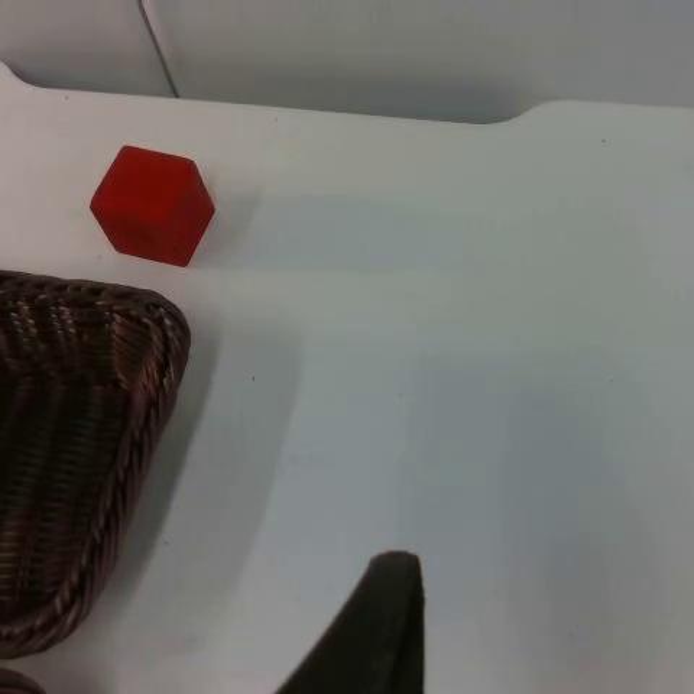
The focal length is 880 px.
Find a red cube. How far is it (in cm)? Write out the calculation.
Position in the image: (152, 206)
Endpoints: (140, 257), (166, 153)
Size in the image = √((166 - 140)² + (257 - 153)²) = 107 px
True size ≈ 6.7 cm
Distance from the camera = focal length × true size / size in the image = 880 × 6.7 / 107 = 55.1 cm
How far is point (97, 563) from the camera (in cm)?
40.8
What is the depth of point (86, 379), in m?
0.509
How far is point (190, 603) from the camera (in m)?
0.461
